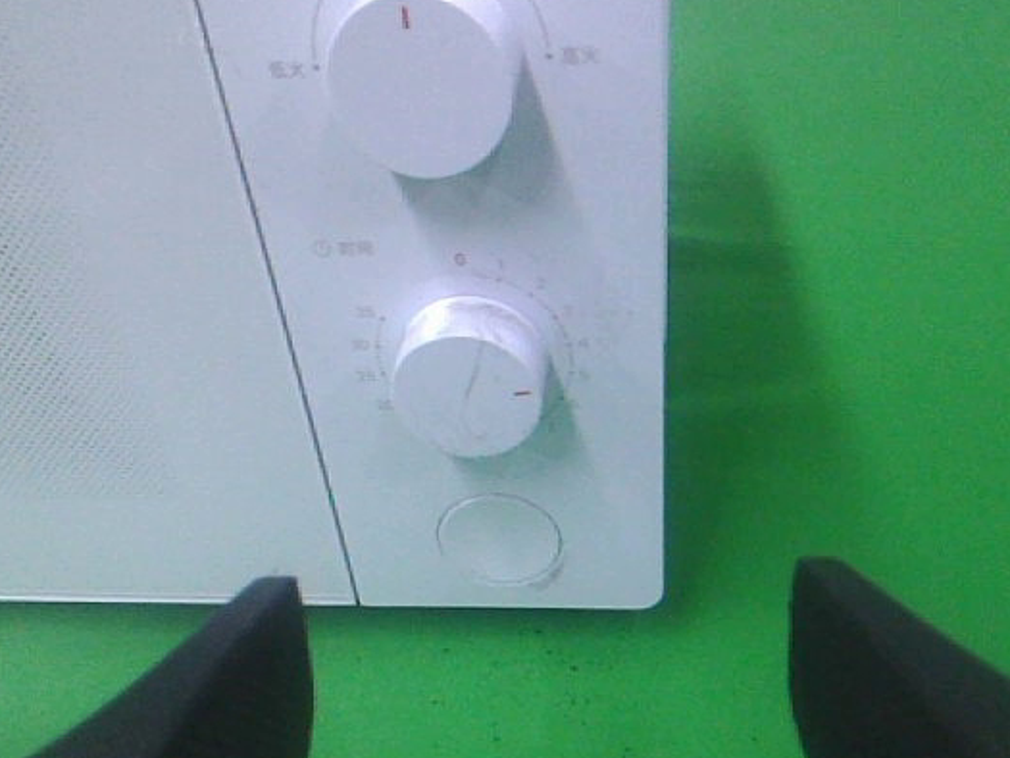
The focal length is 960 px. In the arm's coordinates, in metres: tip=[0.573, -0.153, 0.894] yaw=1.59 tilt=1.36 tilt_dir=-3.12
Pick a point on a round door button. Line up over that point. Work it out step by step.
Round door button: pixel (499, 539)
Spot straight below the gripper: below the picture
Error right in the picture: about -0.007 m
Error up in the picture: about 0.121 m
Picture right, in the arm's axes = (cos(yaw), sin(yaw)) = (cos(1.59), sin(1.59)) = (-0.019, 1.000)
Picture up, in the arm's axes = (-sin(yaw), cos(yaw)) = (-1.000, -0.019)
Move = error right * picture right + error up * picture up = -0.007 * (-0.019, 1.000) + 0.121 * (-1.000, -0.019) = (-0.121, -0.009) m
Goal = tip + move = (0.573, -0.153) + (-0.121, -0.009) = (0.452, -0.162) m
Length of the move = sqrt((-0.121)^2 + (-0.009)^2) = 0.121 m
Lined up before the move (within 0.02 m)? 0.121 >= 0.02, so no
